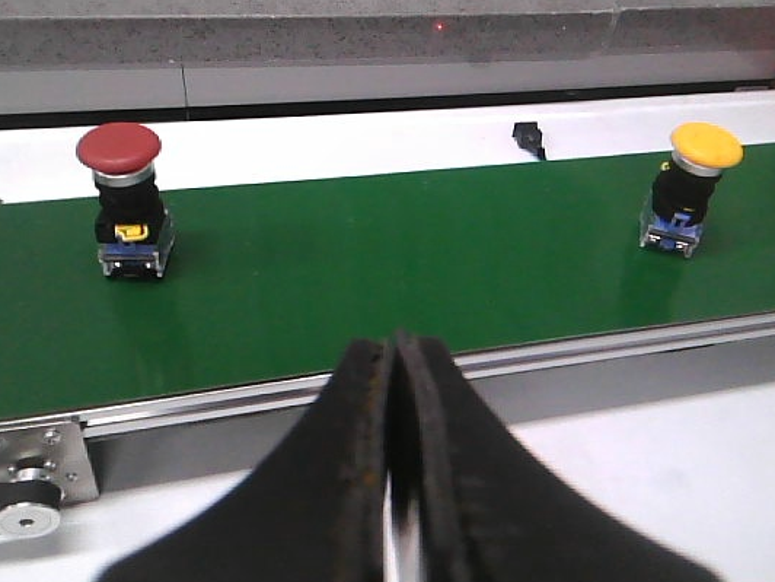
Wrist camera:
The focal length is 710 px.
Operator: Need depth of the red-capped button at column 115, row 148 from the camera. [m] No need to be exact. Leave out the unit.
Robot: 0.33
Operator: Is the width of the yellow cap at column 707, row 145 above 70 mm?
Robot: no
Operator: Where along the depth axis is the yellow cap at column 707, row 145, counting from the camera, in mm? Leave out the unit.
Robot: 388
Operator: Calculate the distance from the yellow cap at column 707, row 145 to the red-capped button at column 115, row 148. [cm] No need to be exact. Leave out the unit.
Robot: 30
